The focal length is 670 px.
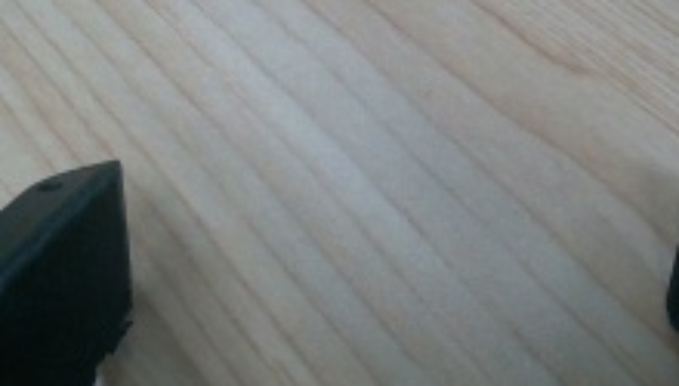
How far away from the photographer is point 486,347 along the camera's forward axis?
99 mm

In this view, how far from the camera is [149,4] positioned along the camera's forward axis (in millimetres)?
127

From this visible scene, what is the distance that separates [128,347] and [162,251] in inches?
0.60

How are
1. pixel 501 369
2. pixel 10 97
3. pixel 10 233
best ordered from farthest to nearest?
1. pixel 10 97
2. pixel 501 369
3. pixel 10 233

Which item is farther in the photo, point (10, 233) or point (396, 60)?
point (396, 60)

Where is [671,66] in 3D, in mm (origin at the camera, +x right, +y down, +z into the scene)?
(60, -23, 121)

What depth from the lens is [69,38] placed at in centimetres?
12.3

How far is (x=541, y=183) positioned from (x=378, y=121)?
2.9 centimetres

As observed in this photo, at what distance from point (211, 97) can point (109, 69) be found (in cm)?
2.0

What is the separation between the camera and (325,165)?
11.2cm

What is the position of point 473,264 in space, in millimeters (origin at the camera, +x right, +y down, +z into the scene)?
(21, 11, 104)

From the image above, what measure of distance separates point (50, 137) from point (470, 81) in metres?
0.074

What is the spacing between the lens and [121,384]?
0.316 feet

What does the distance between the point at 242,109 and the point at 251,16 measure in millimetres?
21

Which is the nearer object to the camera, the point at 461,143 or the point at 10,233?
the point at 10,233

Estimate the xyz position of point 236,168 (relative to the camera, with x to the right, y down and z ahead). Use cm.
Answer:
(-1.7, -0.4, 11.1)

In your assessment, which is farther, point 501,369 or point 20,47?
point 20,47

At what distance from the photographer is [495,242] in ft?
0.348

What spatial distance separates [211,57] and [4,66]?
38 mm

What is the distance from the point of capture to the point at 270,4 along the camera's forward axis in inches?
4.99

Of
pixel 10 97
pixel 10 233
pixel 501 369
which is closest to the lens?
pixel 10 233

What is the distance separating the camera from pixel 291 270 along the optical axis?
0.341ft

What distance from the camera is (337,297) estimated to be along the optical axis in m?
0.102
